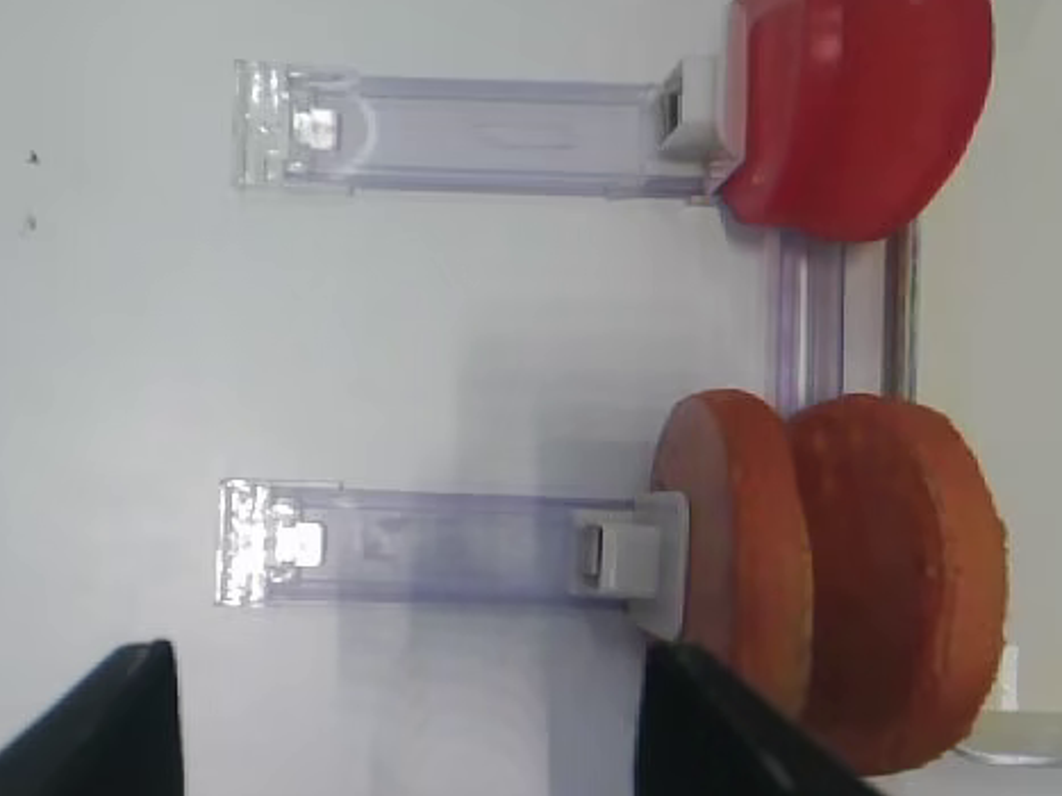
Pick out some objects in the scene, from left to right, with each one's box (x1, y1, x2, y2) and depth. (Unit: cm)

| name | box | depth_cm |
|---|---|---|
| clear plastic rail | [216, 480, 687, 637] | 33.9 |
| clear plastic rail | [234, 61, 710, 198] | 34.6 |
| orange round disc | [653, 391, 812, 716] | 24.3 |
| orange round disc | [789, 396, 1007, 776] | 25.8 |

